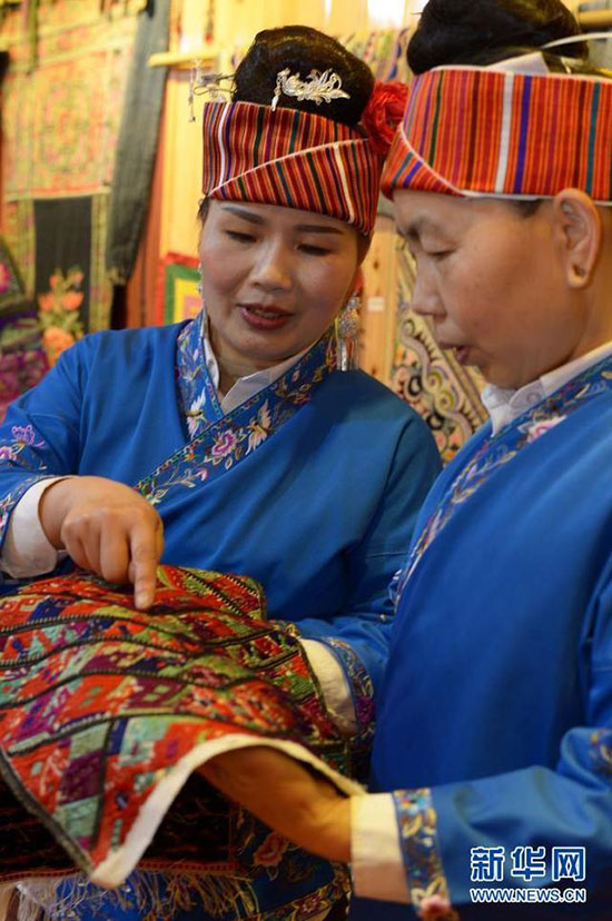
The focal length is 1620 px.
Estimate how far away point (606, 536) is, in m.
1.132
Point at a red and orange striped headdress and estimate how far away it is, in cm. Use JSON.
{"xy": [300, 157], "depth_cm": 145.1}
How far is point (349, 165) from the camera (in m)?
1.468
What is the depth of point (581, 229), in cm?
116.1
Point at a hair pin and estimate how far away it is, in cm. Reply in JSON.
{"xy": [308, 87], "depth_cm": 145.6}
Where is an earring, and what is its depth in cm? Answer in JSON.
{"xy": [348, 335], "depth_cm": 157.5}
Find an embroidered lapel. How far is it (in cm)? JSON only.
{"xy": [237, 424], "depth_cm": 150.0}
